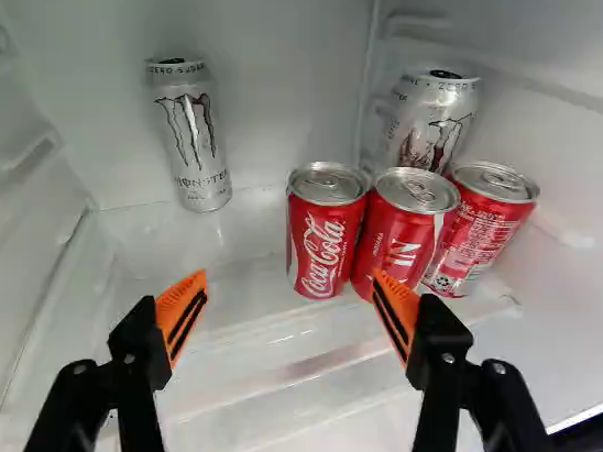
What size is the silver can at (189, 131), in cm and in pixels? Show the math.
Real span ≈ 15.8 cm
Edges: (177, 58), (203, 211)
Apparent span = sqrt((203 - 177)^2 + (211 - 58)^2) = 155 px
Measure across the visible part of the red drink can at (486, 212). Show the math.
Real span ≈ 10.5 cm
Edges: (466, 294), (499, 166)
Apparent span = sqrt((499 - 466)^2 + (294 - 166)^2) = 132 px
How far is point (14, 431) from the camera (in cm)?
16.2
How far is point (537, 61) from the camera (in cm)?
17.3
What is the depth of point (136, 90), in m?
0.279
